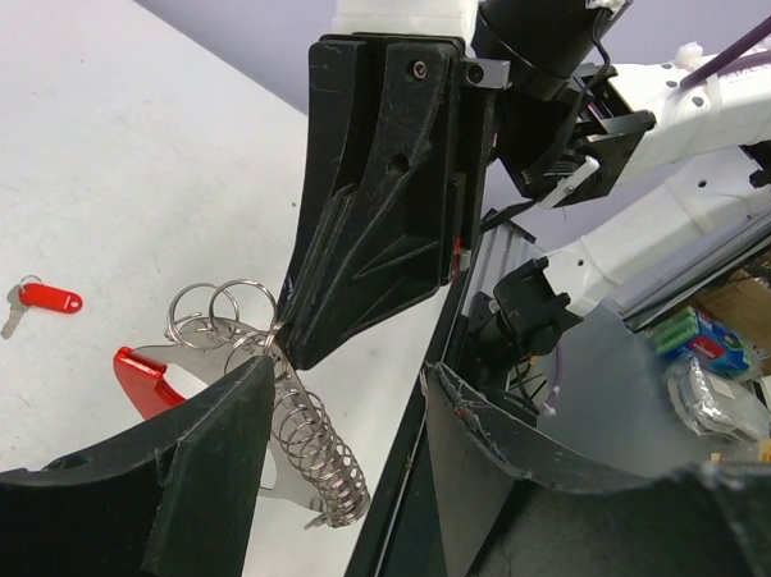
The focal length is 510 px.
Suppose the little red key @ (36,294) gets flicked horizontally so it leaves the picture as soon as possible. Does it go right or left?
left
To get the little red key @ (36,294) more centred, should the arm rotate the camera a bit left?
yes
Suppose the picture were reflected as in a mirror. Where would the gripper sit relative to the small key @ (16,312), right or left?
left
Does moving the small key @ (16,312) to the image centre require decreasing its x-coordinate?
no
